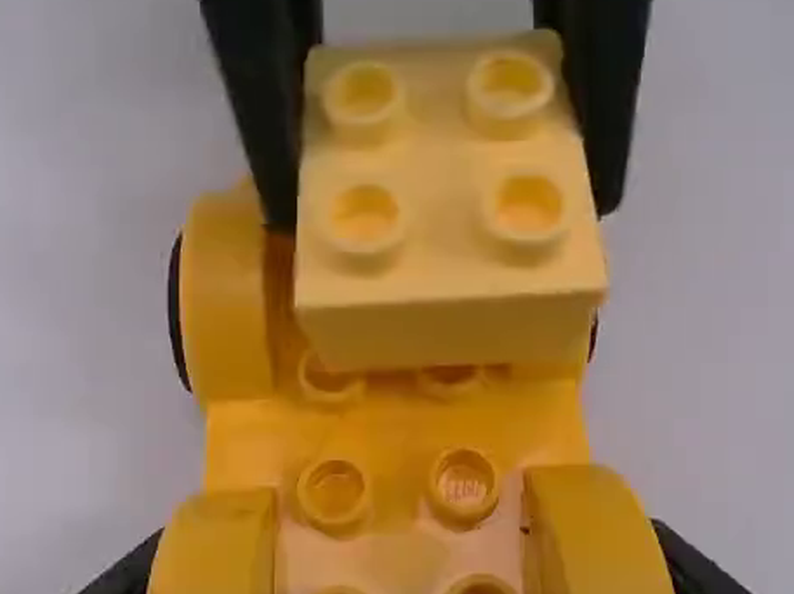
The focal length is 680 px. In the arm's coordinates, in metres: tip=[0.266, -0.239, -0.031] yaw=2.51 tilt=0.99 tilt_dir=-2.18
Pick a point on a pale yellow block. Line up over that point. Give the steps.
Pale yellow block: at (449, 271)
Going straight down, the gripper lands at: (412, 560)
Gap right in the image ≈ 0.005 m
Gap up in the image ≈ 0.021 m
Image right, in the arm's axes = (cos(yaw), sin(yaw)) = (cos(2.51), sin(2.51)) = (-0.807, 0.590)
Image up, in the arm's axes = (-sin(yaw), cos(yaw)) = (-0.590, -0.807)
Move = gap right × image right + gap up × image up = 0.005 × (-0.807, 0.590) + 0.021 × (-0.590, -0.807) = (-0.016, -0.014) m
Target = tip + move = (0.266, -0.239) + (-0.016, -0.014) = (0.250, -0.253) m
Length of the move = √((-0.016)² + (-0.014)²) = 0.021 m
Lined up before moving (within 0.02 m)? 0.021 ≥ 0.02, so no
